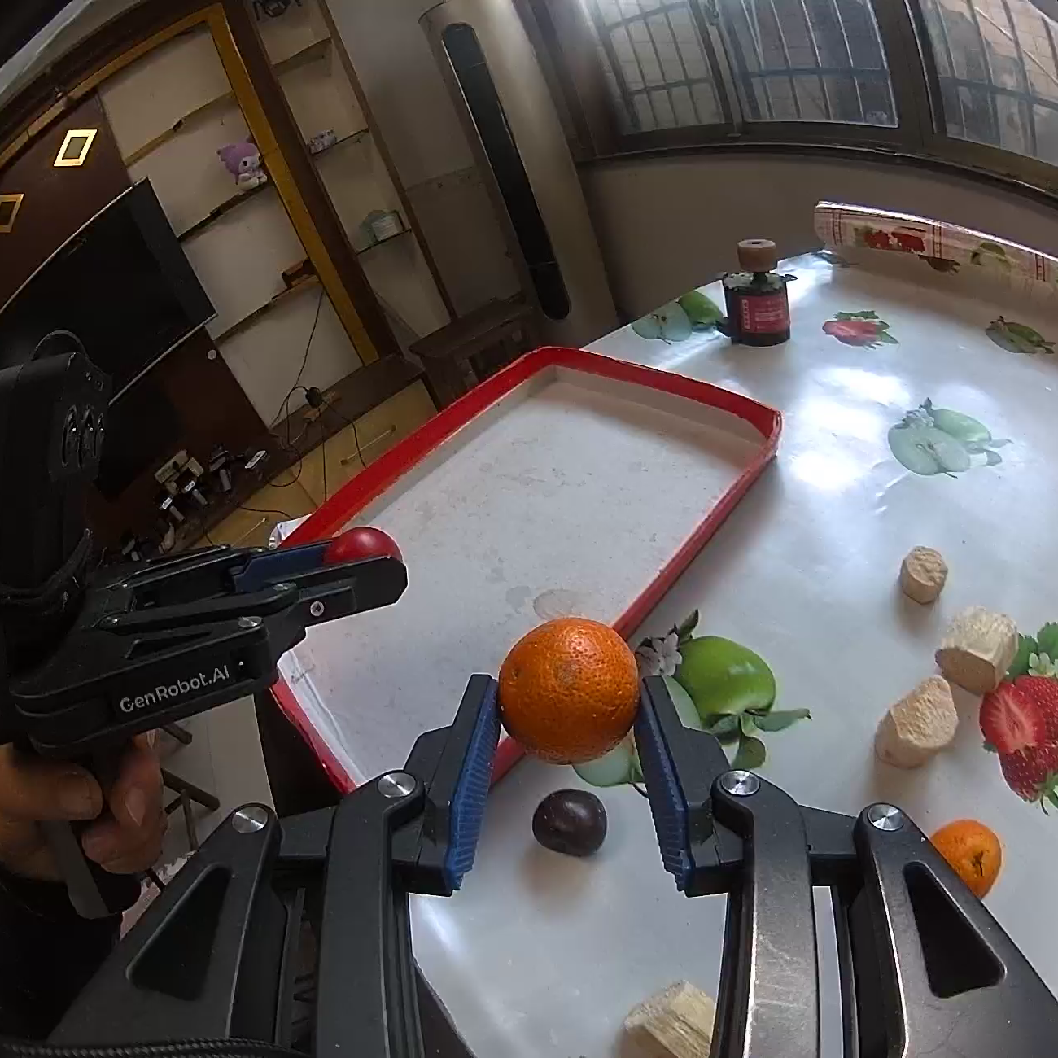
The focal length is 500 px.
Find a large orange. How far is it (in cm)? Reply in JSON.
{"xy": [569, 702], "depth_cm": 11.0}
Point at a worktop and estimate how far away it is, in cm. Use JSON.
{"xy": [958, 530], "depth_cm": 21.3}
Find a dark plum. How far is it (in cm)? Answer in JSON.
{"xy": [569, 820], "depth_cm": 16.6}
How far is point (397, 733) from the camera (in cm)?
21.9
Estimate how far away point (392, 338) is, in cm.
187.8
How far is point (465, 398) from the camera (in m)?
0.35
